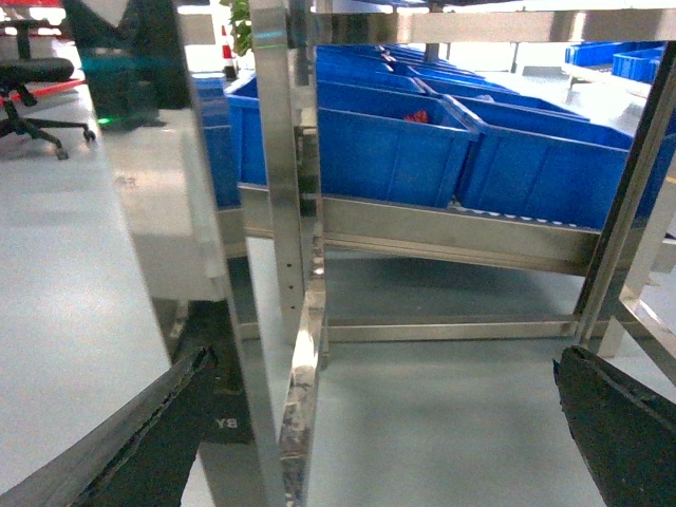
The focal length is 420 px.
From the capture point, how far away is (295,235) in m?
0.772

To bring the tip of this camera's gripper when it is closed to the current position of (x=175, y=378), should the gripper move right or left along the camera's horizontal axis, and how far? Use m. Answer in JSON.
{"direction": "left", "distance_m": 0.044}

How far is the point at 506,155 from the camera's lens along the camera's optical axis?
32.33 inches

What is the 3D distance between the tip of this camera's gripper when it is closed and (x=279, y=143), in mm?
633

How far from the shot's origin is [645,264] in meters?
0.742

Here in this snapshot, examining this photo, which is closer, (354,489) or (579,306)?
(354,489)

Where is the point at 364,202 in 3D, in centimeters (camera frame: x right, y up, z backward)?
(3.7, 11.7, -80.9)

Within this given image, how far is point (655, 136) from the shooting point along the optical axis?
2.253 ft

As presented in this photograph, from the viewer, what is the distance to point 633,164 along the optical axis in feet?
2.412

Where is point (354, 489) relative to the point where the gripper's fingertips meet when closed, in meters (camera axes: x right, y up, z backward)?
(0.005, -0.326, -0.549)

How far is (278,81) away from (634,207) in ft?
2.091

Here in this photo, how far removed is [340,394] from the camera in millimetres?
819

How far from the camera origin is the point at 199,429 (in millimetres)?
93

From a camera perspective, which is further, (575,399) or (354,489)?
(354,489)

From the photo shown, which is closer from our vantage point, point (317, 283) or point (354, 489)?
point (354, 489)

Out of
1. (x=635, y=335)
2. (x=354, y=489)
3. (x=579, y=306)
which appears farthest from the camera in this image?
(x=579, y=306)

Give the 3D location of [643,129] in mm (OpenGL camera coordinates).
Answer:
(506, 228, -713)

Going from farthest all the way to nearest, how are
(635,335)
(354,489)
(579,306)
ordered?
(579,306)
(635,335)
(354,489)

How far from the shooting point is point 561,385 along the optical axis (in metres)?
0.100

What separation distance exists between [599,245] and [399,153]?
43.4 centimetres

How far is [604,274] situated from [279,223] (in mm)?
629

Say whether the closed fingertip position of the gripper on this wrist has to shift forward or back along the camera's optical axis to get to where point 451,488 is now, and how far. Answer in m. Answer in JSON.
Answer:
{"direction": "forward", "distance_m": 0.553}

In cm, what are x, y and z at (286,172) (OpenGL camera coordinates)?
(-9.8, 15.2, -71.1)

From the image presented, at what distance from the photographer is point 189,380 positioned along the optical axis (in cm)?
8.8

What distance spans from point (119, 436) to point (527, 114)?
4.039 ft

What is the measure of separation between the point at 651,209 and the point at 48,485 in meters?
0.858
